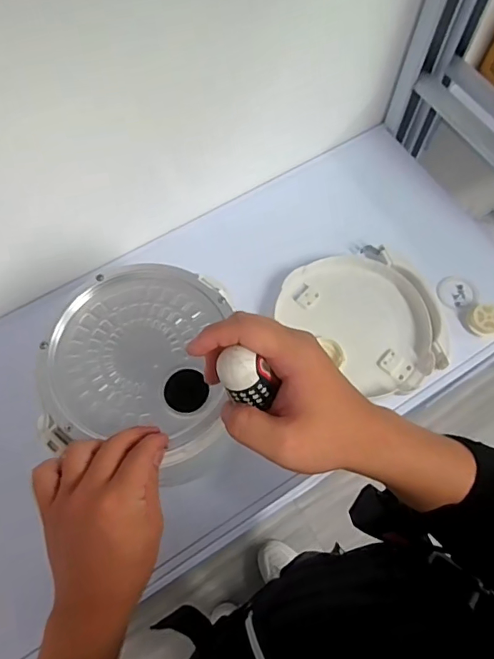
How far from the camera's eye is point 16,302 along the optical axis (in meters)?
0.723

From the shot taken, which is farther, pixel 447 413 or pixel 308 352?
pixel 447 413

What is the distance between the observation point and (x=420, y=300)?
0.672 meters

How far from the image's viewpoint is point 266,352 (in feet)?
1.010

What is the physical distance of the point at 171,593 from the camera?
1.309 metres

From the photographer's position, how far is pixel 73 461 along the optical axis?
374 millimetres

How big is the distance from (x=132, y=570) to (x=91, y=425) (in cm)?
13.9

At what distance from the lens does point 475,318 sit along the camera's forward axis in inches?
26.49

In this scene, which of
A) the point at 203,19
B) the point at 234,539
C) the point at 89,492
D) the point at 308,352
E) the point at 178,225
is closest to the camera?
the point at 308,352

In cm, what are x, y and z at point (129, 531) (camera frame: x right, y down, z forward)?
(-8.3, 14.4, 34.9)

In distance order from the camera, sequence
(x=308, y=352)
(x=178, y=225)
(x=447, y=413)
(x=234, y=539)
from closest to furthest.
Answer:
(x=308, y=352) → (x=178, y=225) → (x=234, y=539) → (x=447, y=413)

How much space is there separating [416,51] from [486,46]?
22.6 cm

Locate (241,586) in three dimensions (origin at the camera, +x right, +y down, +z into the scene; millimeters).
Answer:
(-15, 723, 1380)

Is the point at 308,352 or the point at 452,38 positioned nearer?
the point at 308,352

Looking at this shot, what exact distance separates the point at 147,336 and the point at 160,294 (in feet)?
0.155

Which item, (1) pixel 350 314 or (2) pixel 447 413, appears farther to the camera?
(2) pixel 447 413

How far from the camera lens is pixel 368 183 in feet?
2.667

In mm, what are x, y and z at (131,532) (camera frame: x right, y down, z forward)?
(-82, 145, 350)

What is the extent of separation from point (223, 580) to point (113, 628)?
1.135 metres

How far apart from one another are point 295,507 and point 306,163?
101.3cm

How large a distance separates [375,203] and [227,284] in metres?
0.282

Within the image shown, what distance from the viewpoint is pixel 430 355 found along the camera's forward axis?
2.100 feet

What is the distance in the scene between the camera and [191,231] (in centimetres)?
79.5
